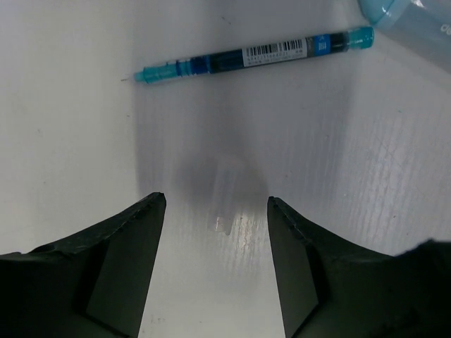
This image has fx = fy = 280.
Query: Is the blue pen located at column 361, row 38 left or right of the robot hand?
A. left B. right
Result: B
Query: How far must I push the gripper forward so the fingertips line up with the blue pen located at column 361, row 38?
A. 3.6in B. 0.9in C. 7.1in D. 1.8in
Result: D
